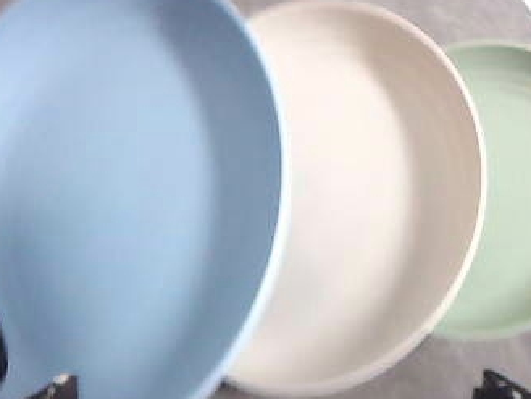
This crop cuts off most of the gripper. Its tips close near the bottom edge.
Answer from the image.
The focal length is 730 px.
How far to go forward till I'm level with the blue plate at 113,184? -> roughly 19.6 cm
teleop check: sideways distance from claw to the blue plate at 113,184? -> left by 7.2 cm
